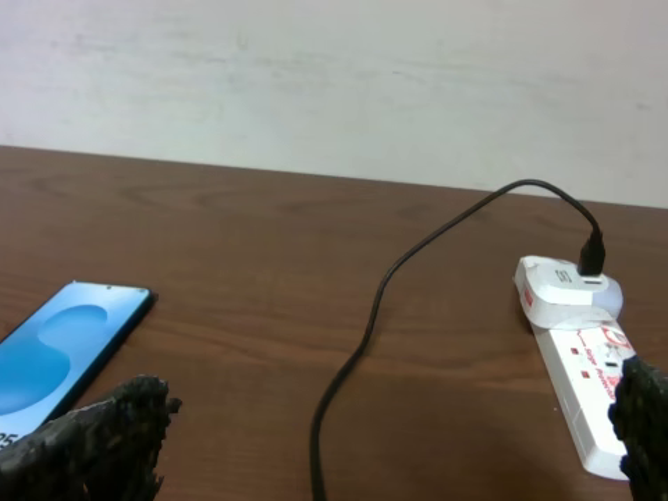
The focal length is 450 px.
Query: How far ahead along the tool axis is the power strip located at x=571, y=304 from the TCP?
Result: 8.7 in
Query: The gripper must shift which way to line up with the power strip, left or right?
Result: right
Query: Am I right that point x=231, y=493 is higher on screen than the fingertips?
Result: no
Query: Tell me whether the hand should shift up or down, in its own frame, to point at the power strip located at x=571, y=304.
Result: down
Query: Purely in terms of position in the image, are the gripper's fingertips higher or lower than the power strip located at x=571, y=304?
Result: lower
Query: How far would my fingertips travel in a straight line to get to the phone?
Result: 11.6 in
